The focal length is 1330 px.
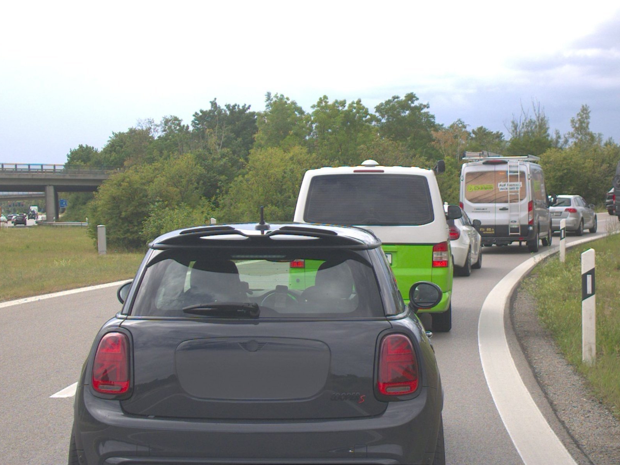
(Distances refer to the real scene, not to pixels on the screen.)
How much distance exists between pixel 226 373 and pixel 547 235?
97.5 feet

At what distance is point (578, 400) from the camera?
35.5ft

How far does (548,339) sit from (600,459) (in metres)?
6.85

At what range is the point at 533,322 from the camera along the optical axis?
57.2 ft

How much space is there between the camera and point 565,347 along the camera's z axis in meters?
14.4

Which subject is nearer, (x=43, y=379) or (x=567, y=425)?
(x=567, y=425)

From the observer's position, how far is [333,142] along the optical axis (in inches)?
2890

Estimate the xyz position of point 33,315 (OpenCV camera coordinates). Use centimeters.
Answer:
(-369, 110, 1775)

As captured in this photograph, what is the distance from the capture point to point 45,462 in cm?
792

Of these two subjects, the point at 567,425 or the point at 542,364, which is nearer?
the point at 567,425

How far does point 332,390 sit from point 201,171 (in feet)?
207

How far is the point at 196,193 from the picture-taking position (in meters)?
68.8

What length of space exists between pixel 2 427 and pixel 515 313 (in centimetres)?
1037

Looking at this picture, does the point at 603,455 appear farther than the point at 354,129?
No

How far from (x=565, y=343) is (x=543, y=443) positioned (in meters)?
6.03

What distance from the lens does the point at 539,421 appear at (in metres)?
9.39

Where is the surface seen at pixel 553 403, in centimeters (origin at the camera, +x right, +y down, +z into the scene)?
(187, 131, 1021)

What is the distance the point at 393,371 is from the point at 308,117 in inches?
2633

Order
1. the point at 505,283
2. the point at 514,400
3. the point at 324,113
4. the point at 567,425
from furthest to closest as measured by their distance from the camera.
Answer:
the point at 324,113, the point at 505,283, the point at 514,400, the point at 567,425

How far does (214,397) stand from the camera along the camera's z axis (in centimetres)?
578

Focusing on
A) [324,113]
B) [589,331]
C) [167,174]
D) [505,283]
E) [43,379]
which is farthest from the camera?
[324,113]

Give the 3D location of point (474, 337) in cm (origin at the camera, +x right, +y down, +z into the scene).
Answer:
(186, 118, 1498)

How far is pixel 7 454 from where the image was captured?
8145 millimetres
